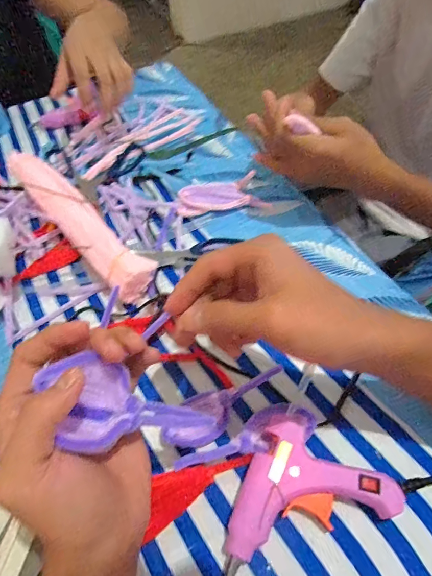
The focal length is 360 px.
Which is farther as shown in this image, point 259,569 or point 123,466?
point 259,569

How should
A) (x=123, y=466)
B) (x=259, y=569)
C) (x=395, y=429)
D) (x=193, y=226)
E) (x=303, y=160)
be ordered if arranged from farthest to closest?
(x=193, y=226)
(x=303, y=160)
(x=395, y=429)
(x=259, y=569)
(x=123, y=466)

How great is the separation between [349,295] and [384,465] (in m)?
0.159

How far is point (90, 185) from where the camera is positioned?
524mm

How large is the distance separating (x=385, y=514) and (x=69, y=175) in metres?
0.551

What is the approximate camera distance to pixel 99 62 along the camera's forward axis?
48.9 cm

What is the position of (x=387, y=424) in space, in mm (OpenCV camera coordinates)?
(151, 120, 312)

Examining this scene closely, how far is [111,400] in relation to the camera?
0.234m

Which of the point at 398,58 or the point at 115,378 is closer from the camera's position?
the point at 115,378

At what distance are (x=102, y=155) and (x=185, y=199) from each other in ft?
0.600

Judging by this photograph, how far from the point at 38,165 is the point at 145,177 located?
0.476ft

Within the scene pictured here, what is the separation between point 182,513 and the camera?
0.284 metres

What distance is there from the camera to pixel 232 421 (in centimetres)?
32.3

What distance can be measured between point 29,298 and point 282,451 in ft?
1.082

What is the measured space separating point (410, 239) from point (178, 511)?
57.9 cm

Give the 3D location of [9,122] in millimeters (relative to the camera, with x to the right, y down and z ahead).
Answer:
(-378, -304, 652)

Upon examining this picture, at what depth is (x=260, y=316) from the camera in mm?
212

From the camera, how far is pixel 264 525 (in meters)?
0.254

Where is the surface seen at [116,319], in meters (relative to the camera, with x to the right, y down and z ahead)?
(-0.112, 0.036, 0.400)

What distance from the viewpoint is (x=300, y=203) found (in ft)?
1.579

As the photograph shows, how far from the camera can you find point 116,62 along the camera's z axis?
0.509 m

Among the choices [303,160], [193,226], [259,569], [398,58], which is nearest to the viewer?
[259,569]

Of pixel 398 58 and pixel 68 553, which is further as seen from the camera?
pixel 398 58
